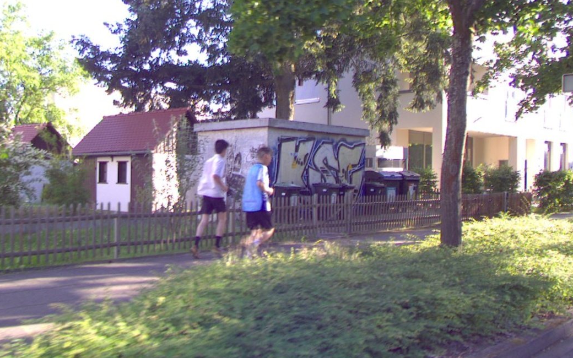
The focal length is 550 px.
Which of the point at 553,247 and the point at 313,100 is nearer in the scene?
the point at 553,247

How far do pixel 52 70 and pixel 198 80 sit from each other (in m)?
24.6

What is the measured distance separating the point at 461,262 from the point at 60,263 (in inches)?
200

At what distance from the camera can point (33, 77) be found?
3461 centimetres

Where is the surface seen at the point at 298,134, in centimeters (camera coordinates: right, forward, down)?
(29, 1606, -123)

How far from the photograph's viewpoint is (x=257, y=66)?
2042 cm

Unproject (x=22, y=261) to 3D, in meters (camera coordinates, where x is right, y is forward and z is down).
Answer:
(-3.78, 7.35, 1.15)

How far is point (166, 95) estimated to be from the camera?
25.1m

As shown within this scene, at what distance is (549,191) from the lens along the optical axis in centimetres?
2367

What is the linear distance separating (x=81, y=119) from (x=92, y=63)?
3289 centimetres

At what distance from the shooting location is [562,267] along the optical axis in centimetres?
741

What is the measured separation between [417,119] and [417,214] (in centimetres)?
1320

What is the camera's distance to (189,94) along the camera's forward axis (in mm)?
24700

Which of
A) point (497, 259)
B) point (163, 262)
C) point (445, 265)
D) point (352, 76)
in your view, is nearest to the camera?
point (445, 265)

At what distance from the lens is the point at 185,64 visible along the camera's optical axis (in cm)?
2189

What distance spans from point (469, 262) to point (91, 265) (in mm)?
4847

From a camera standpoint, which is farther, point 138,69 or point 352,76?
point 352,76

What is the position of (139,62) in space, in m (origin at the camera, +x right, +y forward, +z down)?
(-5.31, 19.17, -4.05)

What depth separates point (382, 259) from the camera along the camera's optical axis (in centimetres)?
643

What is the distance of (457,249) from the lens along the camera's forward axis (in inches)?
314

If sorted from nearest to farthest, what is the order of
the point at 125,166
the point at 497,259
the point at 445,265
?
the point at 445,265
the point at 497,259
the point at 125,166

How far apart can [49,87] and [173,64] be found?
2300cm
